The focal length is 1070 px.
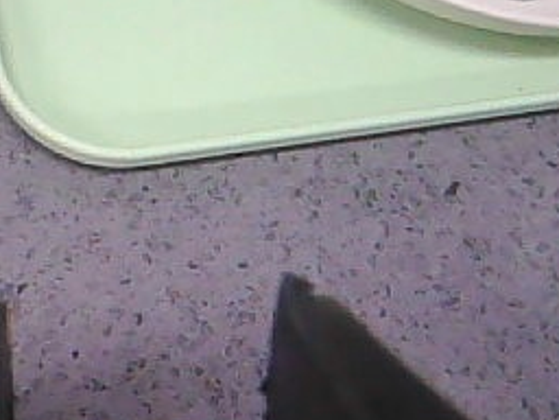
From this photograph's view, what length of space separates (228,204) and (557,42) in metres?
0.128

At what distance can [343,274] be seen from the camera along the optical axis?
29.4cm

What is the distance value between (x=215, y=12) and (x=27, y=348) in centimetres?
11.9

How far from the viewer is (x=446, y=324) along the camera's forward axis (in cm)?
29.7

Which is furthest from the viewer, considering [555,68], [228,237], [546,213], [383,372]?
[555,68]

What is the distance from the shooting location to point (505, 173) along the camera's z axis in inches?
12.84

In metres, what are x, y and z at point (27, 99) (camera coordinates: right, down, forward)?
(-0.069, -0.030, 0.286)

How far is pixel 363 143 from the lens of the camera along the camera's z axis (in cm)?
31.7

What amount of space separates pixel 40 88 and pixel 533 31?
0.144 metres

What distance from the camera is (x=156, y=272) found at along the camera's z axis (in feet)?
0.912

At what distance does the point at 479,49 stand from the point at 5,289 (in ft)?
0.549

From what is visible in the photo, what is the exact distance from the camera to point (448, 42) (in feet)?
1.115

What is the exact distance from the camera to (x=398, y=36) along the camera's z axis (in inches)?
13.19

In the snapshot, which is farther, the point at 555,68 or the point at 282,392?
the point at 555,68

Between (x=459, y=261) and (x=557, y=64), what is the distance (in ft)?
0.264

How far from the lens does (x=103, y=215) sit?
280 millimetres

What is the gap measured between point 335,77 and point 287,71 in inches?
0.58

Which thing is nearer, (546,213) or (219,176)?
(219,176)

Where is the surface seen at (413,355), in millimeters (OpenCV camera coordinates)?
(34, 37, 290)

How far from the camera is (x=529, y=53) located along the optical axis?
346 millimetres

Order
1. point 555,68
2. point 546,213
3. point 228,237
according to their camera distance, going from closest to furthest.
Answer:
point 228,237 → point 546,213 → point 555,68

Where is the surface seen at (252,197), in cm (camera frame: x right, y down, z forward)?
(-0.7, -0.3, 29.7)
